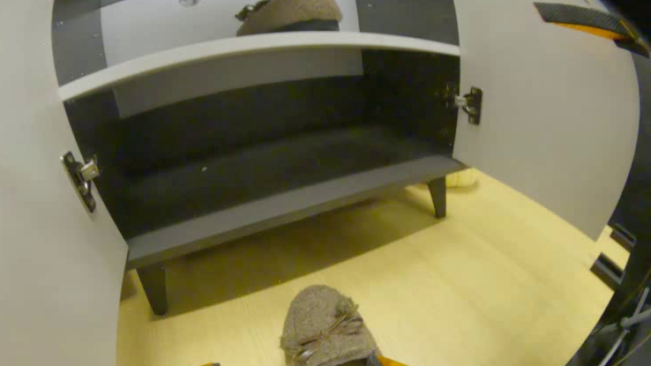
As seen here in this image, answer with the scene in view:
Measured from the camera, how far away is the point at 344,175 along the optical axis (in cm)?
35.7

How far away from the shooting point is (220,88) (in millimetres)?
417

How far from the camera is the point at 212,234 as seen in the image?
0.853ft

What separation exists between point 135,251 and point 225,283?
0.457 ft

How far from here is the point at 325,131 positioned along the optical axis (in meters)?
0.51

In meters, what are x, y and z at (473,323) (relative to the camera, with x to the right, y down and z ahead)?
(0.181, 0.173, 0.258)

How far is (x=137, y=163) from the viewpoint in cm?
39.6

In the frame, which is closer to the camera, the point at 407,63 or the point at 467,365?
the point at 467,365

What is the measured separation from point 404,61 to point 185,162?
1.326 feet

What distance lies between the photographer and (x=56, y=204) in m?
0.13

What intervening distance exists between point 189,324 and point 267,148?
321 mm

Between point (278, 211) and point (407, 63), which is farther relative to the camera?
point (407, 63)

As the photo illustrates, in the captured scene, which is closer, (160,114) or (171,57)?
(171,57)

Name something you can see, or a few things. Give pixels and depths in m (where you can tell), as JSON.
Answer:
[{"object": "shoe cabinet", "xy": [285, 205], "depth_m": 0.301}, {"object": "shelved slipper", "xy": [292, 11]}, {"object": "dark bottom shelf", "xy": [267, 168], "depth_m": 0.384}]

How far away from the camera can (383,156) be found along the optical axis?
409mm

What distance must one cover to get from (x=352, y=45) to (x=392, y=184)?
0.616ft

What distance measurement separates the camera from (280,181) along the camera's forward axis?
1.151ft

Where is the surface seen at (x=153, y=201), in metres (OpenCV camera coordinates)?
(-0.226, 0.021, 0.322)
